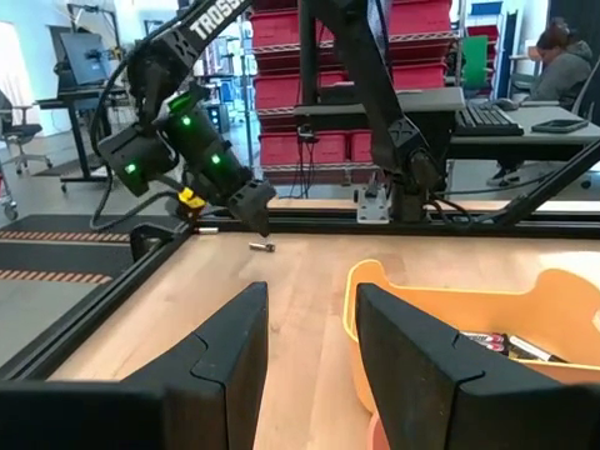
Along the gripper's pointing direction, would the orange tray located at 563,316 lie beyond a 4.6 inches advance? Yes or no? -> Yes
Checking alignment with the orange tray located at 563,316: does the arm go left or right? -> Right
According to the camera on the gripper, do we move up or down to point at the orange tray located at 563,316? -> Down
